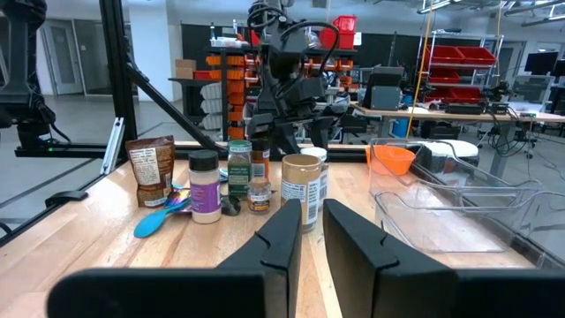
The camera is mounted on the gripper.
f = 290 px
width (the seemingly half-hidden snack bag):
5.9 cm.
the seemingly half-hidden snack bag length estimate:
11.3 cm.
